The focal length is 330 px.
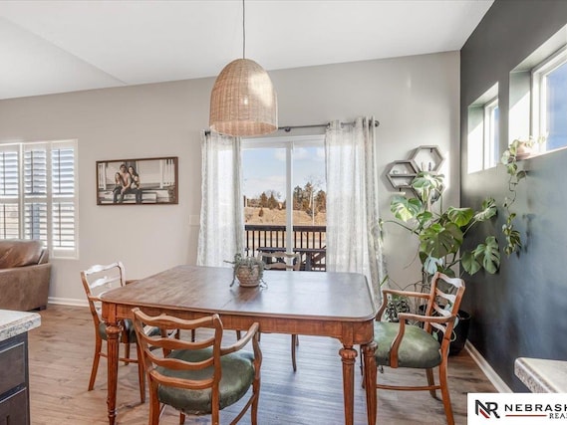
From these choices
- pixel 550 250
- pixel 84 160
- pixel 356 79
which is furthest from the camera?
pixel 84 160

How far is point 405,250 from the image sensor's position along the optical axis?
140 inches

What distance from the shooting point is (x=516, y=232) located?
7.31 feet

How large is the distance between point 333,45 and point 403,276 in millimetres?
2464

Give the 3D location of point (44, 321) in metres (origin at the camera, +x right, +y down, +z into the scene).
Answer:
(-2.80, 1.28, 3.73)

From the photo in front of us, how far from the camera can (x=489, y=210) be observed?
248cm

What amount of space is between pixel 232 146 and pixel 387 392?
9.20 feet

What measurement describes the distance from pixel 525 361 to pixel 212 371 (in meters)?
1.28

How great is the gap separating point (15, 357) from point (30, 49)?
3.38 meters

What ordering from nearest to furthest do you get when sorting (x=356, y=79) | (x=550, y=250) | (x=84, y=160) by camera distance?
(x=550, y=250)
(x=356, y=79)
(x=84, y=160)

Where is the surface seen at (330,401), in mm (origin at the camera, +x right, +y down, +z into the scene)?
(318, 1297, 2266)

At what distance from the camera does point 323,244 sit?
3.80 metres

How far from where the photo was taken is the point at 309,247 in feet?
12.7

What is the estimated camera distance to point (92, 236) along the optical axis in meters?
4.29

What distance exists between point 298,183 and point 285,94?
3.38ft

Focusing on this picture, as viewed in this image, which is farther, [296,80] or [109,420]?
[296,80]

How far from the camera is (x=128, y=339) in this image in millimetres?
2220

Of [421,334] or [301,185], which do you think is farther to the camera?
[301,185]

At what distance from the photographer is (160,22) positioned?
8.92ft

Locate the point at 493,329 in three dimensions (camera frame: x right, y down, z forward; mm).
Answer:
(1622, 909, 2606)

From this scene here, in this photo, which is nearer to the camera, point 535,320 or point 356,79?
point 535,320

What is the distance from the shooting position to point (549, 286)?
1910mm

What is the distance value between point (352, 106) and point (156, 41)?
6.79ft
